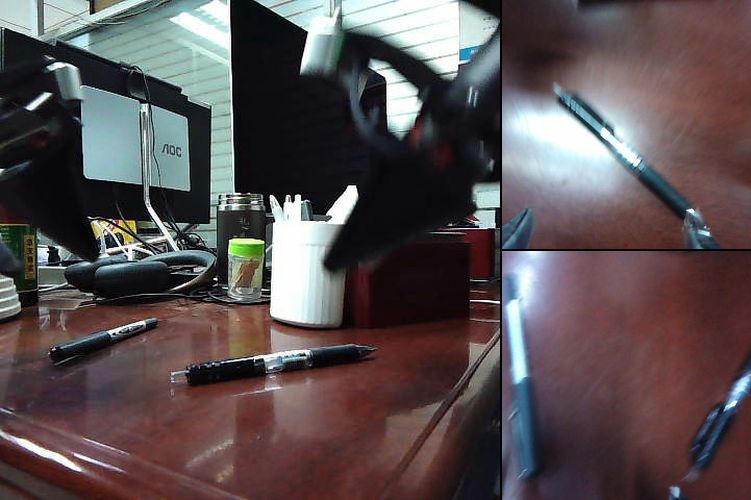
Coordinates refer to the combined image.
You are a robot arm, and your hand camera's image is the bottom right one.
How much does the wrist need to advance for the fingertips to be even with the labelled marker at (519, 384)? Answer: About 8.7 cm
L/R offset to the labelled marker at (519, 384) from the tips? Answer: 3.6 cm to the left
